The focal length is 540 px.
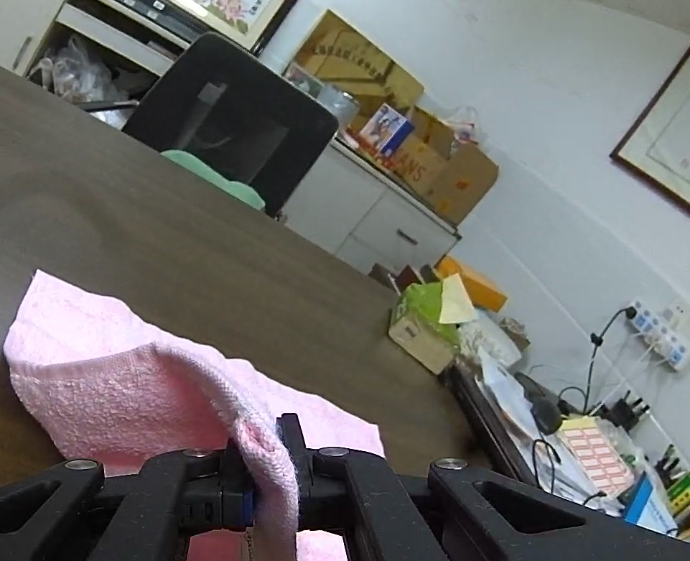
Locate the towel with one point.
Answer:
(143, 381)

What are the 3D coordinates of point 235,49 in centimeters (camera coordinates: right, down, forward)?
(-25.5, -57.4, 121.4)

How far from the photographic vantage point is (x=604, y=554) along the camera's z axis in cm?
6.1

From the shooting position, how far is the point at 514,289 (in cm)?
181.3

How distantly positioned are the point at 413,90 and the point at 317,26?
536 millimetres

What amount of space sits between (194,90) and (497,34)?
1.705 m

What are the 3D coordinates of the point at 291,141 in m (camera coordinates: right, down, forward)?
(-0.122, -0.333, 1.251)

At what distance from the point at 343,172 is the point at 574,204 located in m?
0.828

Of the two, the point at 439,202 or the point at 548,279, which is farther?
the point at 439,202

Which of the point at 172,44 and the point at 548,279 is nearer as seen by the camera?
the point at 172,44

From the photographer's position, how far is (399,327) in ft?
2.359

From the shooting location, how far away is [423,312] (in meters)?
0.721

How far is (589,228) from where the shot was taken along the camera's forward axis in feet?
5.451

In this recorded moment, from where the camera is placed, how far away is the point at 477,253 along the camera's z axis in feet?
6.643

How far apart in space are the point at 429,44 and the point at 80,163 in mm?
2114

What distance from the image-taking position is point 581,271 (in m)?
1.619

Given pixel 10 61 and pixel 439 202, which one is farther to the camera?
pixel 439 202

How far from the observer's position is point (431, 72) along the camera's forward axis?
2324mm
